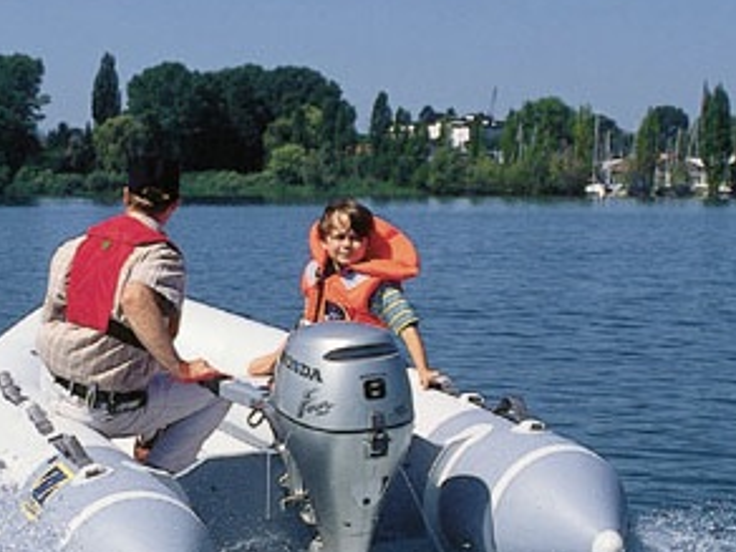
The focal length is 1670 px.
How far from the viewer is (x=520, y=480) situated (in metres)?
5.57

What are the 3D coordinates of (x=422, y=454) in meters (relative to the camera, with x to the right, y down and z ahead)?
(0.20, 0.66, 6.14)

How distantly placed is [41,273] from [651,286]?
8.47 metres

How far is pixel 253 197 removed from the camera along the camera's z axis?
5536 cm

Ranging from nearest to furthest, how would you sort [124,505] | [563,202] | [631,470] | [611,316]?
[124,505] < [631,470] < [611,316] < [563,202]

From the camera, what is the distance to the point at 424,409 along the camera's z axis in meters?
6.39

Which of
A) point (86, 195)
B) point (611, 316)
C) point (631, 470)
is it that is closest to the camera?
point (631, 470)

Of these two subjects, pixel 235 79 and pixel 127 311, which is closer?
pixel 127 311

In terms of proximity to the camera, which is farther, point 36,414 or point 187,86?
point 187,86

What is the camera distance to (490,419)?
609 cm

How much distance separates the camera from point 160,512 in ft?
16.7

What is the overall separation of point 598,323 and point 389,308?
1083 centimetres

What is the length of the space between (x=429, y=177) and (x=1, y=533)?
58.0 metres

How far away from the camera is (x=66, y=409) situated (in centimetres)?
597

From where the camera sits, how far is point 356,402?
5266mm

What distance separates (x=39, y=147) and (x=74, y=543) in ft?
183

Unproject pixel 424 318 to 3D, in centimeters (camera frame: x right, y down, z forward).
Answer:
(58, 44, 1722)

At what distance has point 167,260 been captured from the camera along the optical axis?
5427 millimetres

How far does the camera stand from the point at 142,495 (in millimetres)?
5165

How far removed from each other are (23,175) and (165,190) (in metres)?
50.7

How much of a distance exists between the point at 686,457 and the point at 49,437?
15.7 feet

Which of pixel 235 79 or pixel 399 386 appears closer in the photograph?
pixel 399 386

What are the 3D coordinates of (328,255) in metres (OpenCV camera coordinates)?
(-0.15, -0.07, 6.25)
